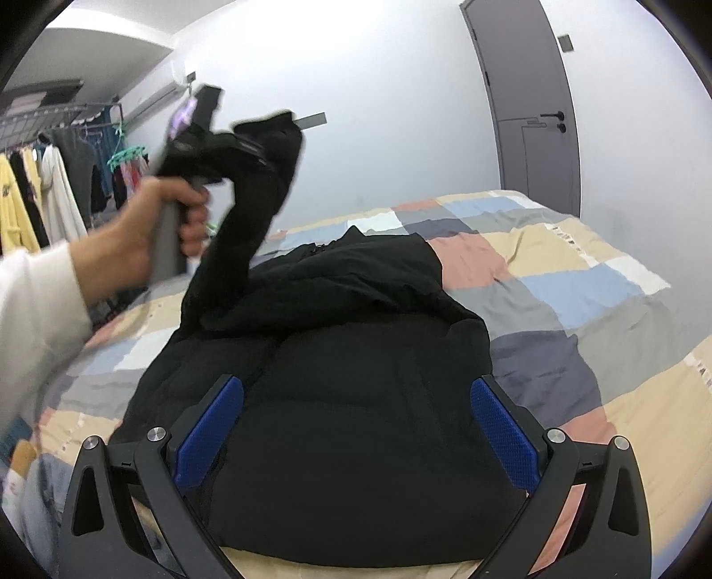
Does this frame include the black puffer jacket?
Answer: Yep
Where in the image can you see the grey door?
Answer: (529,107)
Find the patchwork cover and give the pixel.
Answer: (578,285)
